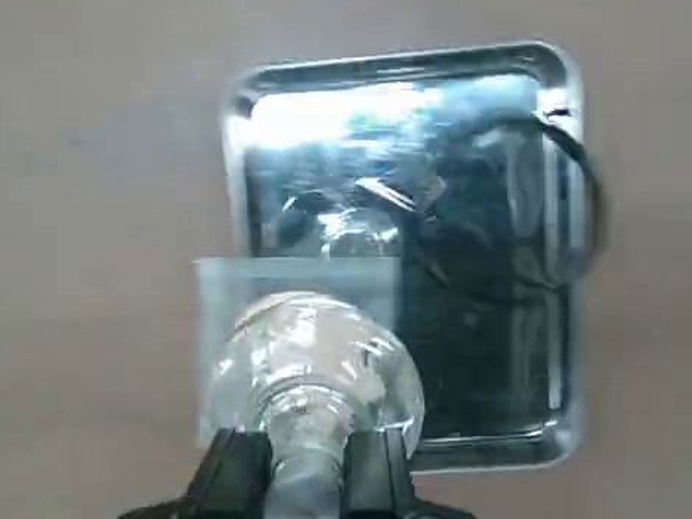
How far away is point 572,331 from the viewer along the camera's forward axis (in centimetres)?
35.5

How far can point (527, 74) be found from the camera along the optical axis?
1.112ft

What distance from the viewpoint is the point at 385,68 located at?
345 mm

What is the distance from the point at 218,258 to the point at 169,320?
0.184 ft

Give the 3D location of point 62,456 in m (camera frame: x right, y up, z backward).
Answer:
(-0.206, -0.144, -0.410)

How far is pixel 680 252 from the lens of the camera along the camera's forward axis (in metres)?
0.35

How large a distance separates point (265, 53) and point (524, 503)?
344mm

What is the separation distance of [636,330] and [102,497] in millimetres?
391

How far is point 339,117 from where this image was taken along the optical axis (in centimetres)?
35.4

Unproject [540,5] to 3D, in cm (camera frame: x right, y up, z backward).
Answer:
(11.4, 14.9, -33.7)

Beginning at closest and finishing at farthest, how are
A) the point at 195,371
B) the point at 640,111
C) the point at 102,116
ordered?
the point at 640,111 < the point at 102,116 < the point at 195,371

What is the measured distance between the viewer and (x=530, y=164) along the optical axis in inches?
13.72

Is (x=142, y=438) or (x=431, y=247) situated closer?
(x=431, y=247)

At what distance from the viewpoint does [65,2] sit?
1.172ft

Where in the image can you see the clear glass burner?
[312,374]

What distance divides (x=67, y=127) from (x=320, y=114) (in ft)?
0.54

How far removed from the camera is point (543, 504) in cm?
38.9

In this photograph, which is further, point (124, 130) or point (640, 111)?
point (124, 130)
